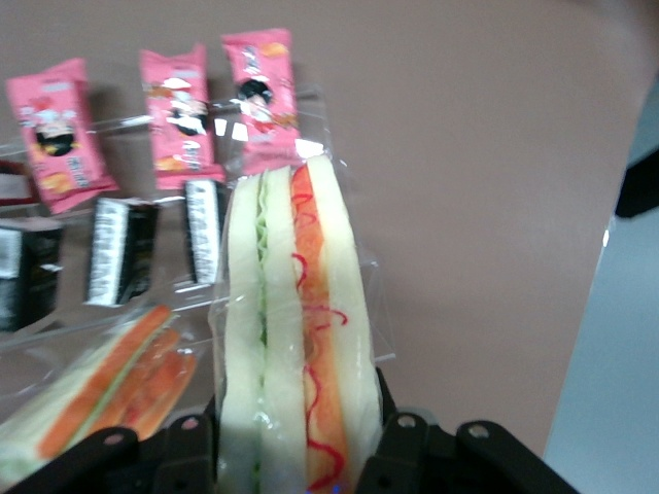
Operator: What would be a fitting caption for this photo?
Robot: A robot gripper reaches in among wrapped sandwiches and small packaged snacks.
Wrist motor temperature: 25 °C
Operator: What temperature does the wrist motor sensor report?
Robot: The wrist motor sensor reports 25 °C.
Operator: Let me know the depth of the point at [143, 172]. Measure in mm. Number only.
Robot: 400
Operator: What's the depth of the point at [618, 315] in this frame in mm? Number only.
Robot: 1237
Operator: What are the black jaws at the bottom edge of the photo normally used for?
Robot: They are normally used for gripping and picking up objects.
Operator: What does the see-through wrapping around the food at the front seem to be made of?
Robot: It seems to be made of thin clear plastic.
Operator: If I'm looking through this camera, how far away is the sandwich at [293, 329] in mm? Number only.
Robot: 136
